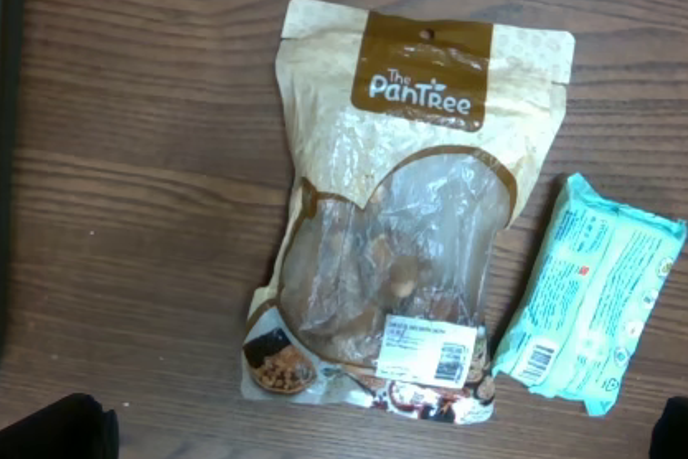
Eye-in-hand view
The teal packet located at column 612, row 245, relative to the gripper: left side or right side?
Right
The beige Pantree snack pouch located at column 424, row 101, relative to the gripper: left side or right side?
Right
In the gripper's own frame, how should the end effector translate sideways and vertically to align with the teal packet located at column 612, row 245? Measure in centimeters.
Right 13.4 cm, down 6.0 cm
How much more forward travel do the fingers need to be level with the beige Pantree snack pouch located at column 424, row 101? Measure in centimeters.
21.2 cm
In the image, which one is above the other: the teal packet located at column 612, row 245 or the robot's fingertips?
The teal packet located at column 612, row 245
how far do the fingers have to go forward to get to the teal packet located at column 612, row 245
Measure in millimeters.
190 mm
